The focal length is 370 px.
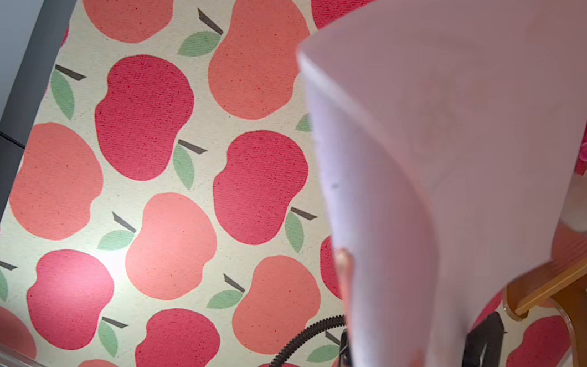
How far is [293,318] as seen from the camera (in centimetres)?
68.4

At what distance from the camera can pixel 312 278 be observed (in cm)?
66.5

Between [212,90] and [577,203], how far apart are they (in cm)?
56.4

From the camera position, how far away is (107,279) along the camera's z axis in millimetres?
750

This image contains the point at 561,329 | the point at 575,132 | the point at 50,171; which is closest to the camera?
the point at 575,132

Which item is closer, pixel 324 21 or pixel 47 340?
pixel 324 21

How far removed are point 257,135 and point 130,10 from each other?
0.246 meters

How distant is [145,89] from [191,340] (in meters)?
0.413

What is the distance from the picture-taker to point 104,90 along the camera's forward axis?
2.279 feet

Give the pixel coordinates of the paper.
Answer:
(457,134)

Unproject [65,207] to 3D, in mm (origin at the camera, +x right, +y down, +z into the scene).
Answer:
(-365, 45, 742)

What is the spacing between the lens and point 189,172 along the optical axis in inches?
26.97

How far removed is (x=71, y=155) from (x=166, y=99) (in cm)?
18.5

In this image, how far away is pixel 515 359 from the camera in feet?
1.974

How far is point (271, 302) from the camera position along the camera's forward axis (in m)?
0.689

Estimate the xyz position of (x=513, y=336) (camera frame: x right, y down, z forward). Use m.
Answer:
(0.409, 0.265, 0.597)

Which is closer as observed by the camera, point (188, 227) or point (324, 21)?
point (324, 21)

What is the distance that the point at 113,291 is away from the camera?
751 mm
